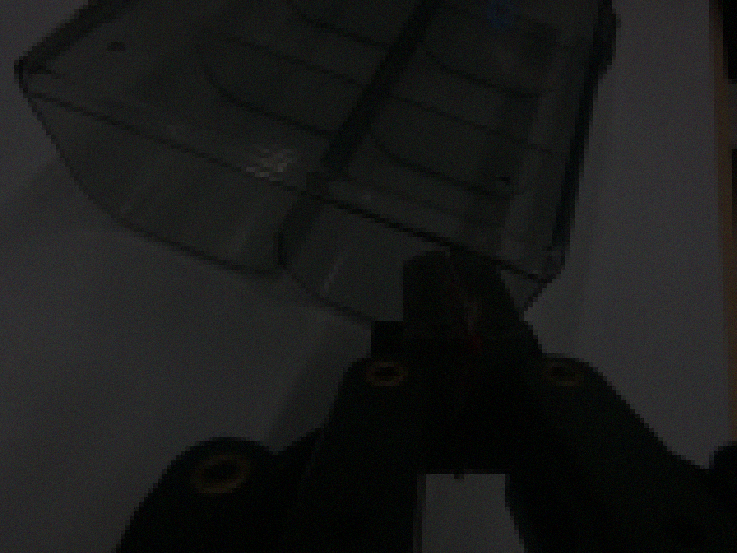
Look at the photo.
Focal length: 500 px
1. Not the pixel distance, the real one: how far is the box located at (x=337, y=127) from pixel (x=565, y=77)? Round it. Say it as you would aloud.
four inches
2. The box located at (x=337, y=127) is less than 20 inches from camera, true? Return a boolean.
true
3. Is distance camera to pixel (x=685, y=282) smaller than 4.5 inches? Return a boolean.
false
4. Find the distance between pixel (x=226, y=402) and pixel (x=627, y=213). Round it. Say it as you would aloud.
six inches
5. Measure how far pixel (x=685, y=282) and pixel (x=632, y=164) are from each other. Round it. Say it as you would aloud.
two inches
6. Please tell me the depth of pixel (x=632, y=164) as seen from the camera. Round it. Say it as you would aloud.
seven inches
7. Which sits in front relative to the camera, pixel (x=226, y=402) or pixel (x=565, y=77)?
pixel (x=226, y=402)
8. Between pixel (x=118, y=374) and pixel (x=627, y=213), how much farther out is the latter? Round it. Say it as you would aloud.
two inches
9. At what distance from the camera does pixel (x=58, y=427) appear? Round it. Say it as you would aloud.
five inches
